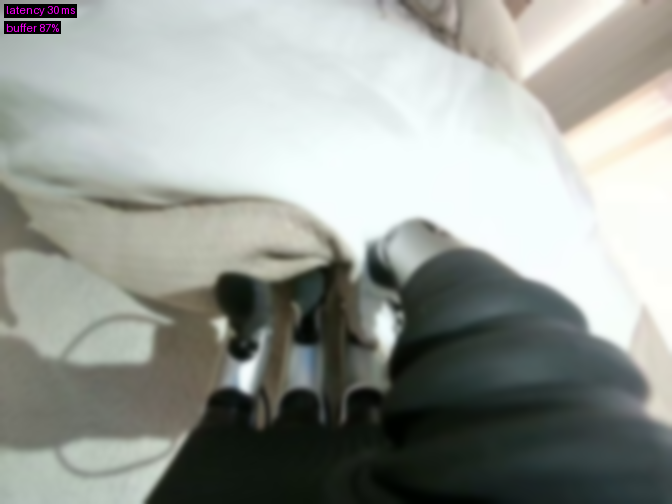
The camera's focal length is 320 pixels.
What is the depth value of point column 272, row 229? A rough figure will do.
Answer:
~12 cm
